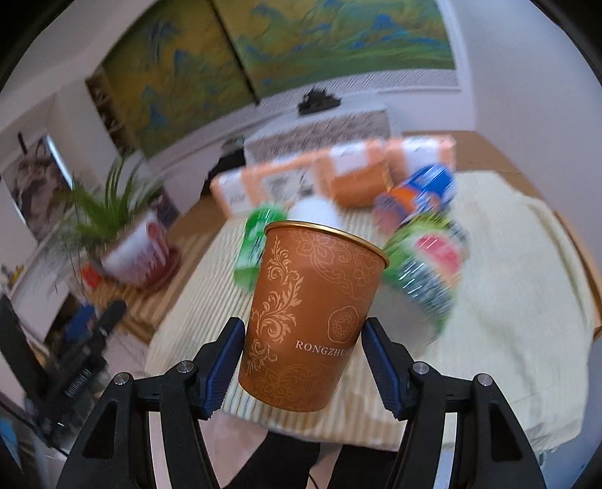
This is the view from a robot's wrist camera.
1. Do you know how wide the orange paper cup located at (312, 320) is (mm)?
55
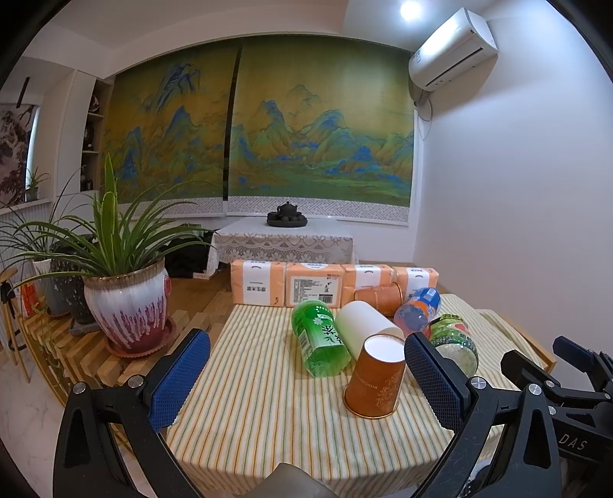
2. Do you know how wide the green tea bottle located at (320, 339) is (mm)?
53
